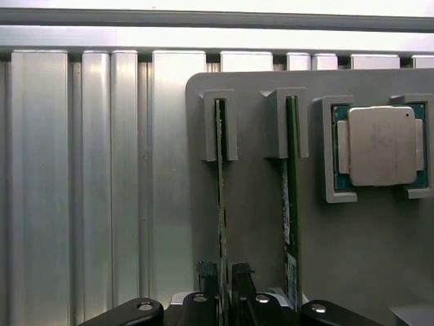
<question>So how far away from us is the grey holder at (259, 224) in this picture? In inches, please.</question>
<answer>The grey holder at (259, 224) sits about 7.2 inches away.</answer>
<question>So how far away from us is the square silver CPU chip at (380, 146) in this picture? In inches, please.</question>
<answer>The square silver CPU chip at (380, 146) sits about 6.9 inches away.</answer>
<question>So how far away from us is the point at (124, 58) in this picture? In inches, please.</question>
<answer>The point at (124, 58) sits about 7.2 inches away.</answer>
